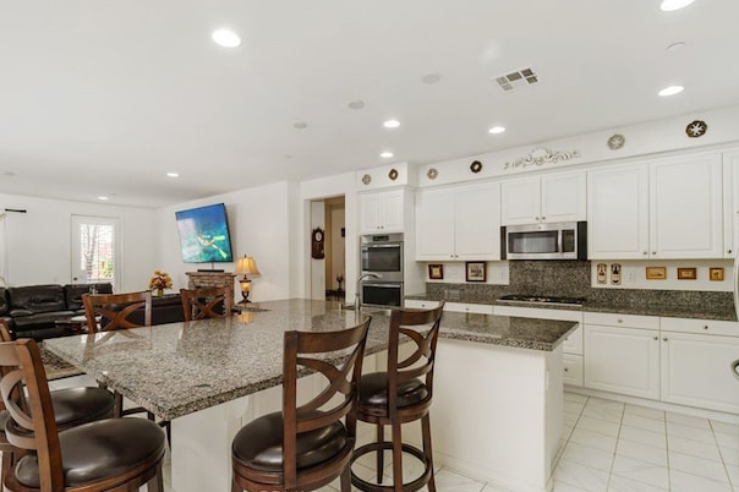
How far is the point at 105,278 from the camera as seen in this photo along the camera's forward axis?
25.8ft

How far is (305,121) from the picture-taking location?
3.27 meters

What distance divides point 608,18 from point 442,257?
9.97ft

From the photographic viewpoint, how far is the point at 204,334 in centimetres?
198

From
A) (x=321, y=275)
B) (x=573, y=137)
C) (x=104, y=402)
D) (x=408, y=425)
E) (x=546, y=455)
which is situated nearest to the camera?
(x=104, y=402)

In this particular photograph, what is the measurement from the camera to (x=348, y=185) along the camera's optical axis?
17.0 ft

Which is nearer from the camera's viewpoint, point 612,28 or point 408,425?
point 612,28

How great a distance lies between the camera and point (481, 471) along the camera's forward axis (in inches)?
85.0

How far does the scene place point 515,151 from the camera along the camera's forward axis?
4.02 meters

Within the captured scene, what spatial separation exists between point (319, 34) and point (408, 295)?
3.32m

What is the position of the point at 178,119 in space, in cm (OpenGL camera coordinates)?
(-166, 110, -320)

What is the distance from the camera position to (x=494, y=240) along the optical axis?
13.9 ft

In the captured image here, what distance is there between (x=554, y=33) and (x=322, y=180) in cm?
388

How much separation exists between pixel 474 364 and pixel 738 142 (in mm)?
2913

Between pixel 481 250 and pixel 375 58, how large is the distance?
2.71 meters

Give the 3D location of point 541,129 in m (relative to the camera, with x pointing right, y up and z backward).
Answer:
(1.62, 1.10, -3.46)

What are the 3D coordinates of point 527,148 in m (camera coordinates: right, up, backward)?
(1.70, 1.04, -3.94)

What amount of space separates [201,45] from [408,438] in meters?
2.76

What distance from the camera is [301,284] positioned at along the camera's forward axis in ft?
18.6

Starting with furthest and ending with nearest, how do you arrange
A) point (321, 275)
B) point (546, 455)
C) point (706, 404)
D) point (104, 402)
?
point (321, 275) → point (706, 404) → point (546, 455) → point (104, 402)

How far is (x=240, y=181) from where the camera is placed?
5.76 meters

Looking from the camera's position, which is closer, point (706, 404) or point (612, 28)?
point (612, 28)

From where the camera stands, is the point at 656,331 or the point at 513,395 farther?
the point at 656,331
